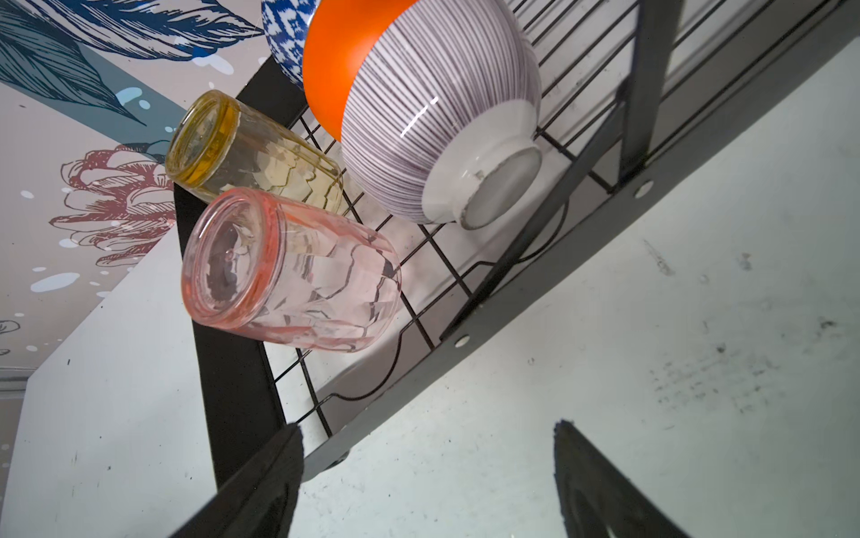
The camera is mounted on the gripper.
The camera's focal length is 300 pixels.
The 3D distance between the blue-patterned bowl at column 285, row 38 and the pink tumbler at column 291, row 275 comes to 16 cm.
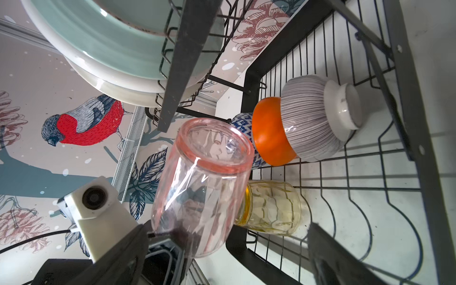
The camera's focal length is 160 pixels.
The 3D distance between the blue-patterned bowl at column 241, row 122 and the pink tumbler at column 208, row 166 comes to 21 cm.
